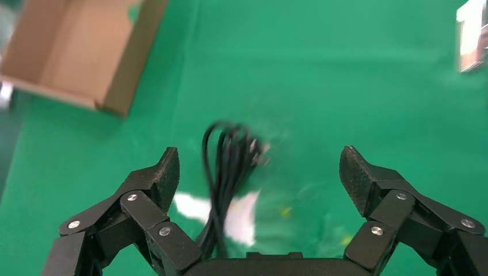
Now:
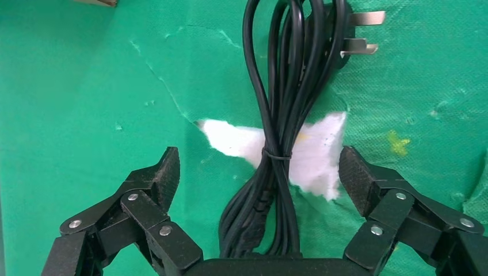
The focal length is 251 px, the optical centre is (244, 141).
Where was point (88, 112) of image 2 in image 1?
[95, 189]
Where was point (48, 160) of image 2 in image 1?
[50, 223]
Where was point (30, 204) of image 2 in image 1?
[18, 263]
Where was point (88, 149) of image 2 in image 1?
hidden
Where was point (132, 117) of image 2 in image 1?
hidden
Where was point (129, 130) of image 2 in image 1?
hidden
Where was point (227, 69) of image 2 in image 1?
[197, 170]
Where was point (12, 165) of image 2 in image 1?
[14, 227]
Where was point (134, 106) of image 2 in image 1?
hidden
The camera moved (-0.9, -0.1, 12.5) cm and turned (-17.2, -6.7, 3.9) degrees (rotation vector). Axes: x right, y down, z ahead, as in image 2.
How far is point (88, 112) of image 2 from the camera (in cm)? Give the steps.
Match in image 1: (95, 189)
Lens distortion: small
Without the rotation = (95, 189) rotated by (17.2, 6.7, -3.9) degrees = (135, 121)
Disparity in x = 135 − 88 = 47 px
Pixels from centre = 135 − 244 = -109 px
Depth = (focal length × move right − pixels from centre × move ahead) ÷ disparity = (251 × (-0.9) − (-109) × 12.5) ÷ 47 = (-225.9 − (-1362.5)) ÷ 47 = 1136.6 ÷ 47 = 24.2 cm
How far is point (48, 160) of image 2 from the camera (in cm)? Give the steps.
Match in image 1: (50, 223)
Lens distortion: small
Without the rotation = (50, 223) rotated by (17.2, 6.7, -3.9) degrees = (105, 152)
Disparity in x = 105 − 48 = 57 px
Pixels from centre = 105 − 244 = -139 px
Depth = (focal length × move right − pixels from centre × move ahead) ÷ disparity = (251 × (-0.9) − (-139) × 12.5) ÷ 57 = (-225.9 − (-1737.5)) ÷ 57 = 1511.6 ÷ 57 = 26.5 cm
